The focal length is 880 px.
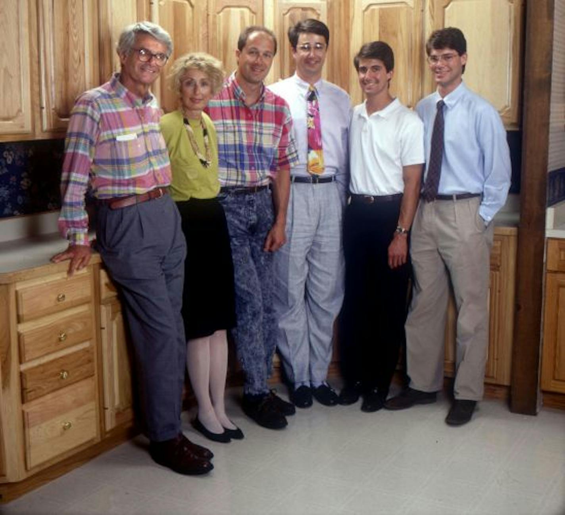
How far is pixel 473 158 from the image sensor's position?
3523mm

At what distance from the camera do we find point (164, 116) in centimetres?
325

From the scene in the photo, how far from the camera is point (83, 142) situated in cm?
291

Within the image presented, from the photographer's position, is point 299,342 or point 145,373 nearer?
point 145,373

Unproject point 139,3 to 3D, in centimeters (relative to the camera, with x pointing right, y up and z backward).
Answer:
(-57, 100, -347)

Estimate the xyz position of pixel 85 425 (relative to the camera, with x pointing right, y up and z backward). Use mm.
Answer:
(-706, -602, -3145)

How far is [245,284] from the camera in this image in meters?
3.48

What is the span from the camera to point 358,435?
348 centimetres

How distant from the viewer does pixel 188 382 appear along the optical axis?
3729mm

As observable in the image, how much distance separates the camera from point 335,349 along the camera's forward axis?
4.16 metres

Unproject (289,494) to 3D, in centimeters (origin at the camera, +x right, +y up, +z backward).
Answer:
(2, -80, -295)

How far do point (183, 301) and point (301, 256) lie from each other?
0.64 meters

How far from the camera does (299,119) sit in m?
3.70

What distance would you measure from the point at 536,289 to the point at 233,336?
1278 millimetres

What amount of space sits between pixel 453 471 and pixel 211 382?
0.99 metres

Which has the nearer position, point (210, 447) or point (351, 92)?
point (210, 447)

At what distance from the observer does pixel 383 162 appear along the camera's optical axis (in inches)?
143

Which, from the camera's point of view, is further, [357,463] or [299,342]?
[299,342]

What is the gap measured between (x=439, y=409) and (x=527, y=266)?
72 centimetres

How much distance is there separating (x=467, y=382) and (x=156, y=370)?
1328 millimetres

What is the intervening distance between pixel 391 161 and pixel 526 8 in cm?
88
